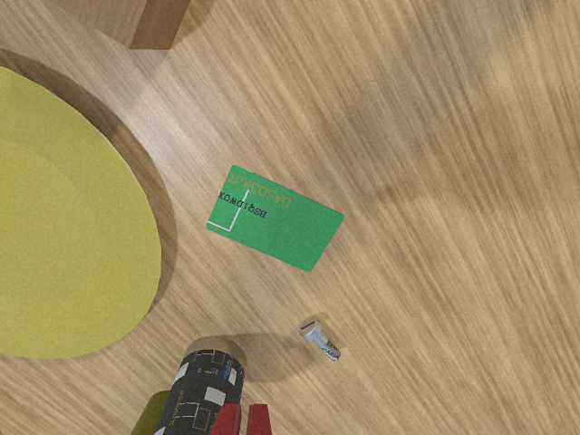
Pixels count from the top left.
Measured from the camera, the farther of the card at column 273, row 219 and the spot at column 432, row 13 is the card at column 273, row 219.
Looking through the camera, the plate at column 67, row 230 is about 258 mm away.
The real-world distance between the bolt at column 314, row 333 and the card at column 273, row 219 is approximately 95 mm.
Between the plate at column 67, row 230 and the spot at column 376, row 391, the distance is 291 mm.
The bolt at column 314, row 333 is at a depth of 273 mm.
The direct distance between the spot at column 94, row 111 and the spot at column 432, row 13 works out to 210 mm.
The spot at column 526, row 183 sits 236 mm from the camera.
